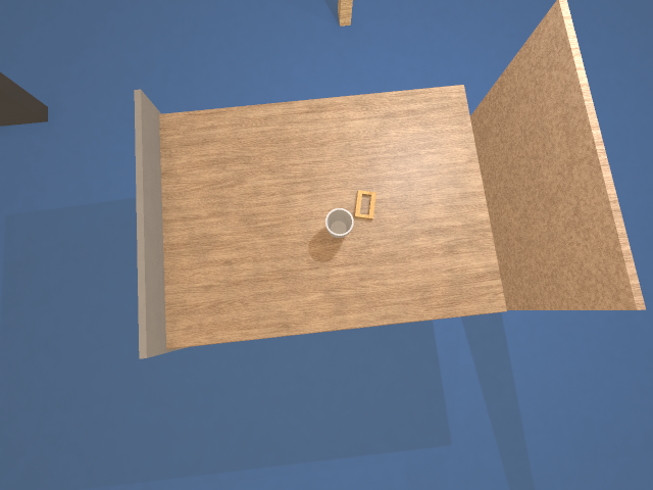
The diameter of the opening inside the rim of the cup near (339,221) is 7.2 centimeters.
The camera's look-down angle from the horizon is 80 degrees.
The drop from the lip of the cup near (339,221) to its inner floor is 8.9 centimeters.
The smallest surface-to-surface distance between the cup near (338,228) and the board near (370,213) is 3.1 centimeters.
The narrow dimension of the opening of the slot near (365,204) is 2.9 centimeters.
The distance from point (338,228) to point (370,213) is 11.2 centimeters.
